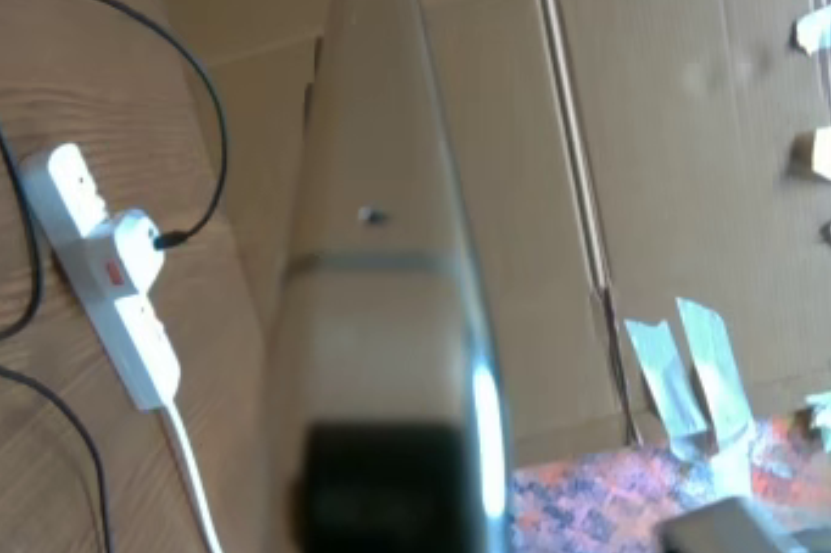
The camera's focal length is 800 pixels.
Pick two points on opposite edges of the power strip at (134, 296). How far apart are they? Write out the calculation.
Physical span ~ 20.3 cm
Endpoints: (56, 147), (179, 382)
Span in the image = sqrt((179 - 56)**2 + (382 - 147)**2) = 265 px
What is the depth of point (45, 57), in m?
0.600
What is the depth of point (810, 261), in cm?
99.7
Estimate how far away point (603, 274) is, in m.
1.008
